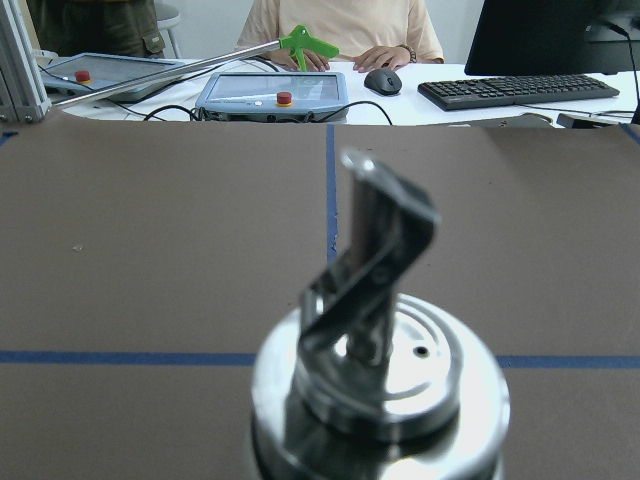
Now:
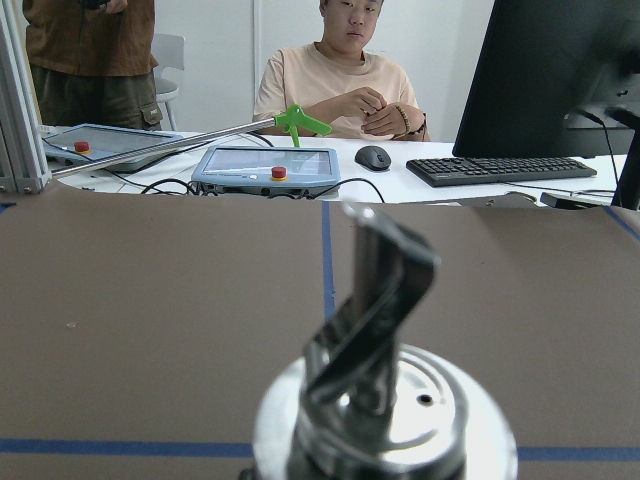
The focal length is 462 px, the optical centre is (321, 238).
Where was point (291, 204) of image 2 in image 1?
[295, 128]
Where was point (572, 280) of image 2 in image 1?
[582, 199]
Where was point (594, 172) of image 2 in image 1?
[616, 92]
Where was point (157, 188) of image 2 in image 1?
[160, 116]
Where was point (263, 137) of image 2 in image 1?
[268, 62]
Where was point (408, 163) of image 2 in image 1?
[420, 86]
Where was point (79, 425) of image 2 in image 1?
[90, 338]
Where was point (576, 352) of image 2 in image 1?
[579, 268]
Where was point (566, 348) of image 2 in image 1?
[570, 265]
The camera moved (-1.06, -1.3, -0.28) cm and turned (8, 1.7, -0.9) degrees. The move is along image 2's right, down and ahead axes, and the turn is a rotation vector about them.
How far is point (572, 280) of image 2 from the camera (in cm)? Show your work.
Match in image 1: (582, 199)
Lens distortion: small
Without the rotation = (582, 199) rotated by (-8, -1.7, 0.9) degrees = (564, 268)
Parallax in y = 268 - 280 = -12 px
Pixels from centre = 268 - 238 = 30 px
Depth = (focal length × move down - pixels from centre × move ahead) / parallax = (462 × (-1.3) - 30 × (-0.28)) / (-12) = (-600.6 - (-8.4)) / (-12) = -592.2 / (-12) = 49.4 cm
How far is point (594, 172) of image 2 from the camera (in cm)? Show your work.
Match in image 1: (616, 92)
Lens distortion: small
Without the rotation = (616, 92) rotated by (-8, -1.7, 0.9) degrees = (590, 167)
Parallax in y = 167 - 172 = -5 px, too small to triangulate
Depth by eye ≈ 112.6 cm
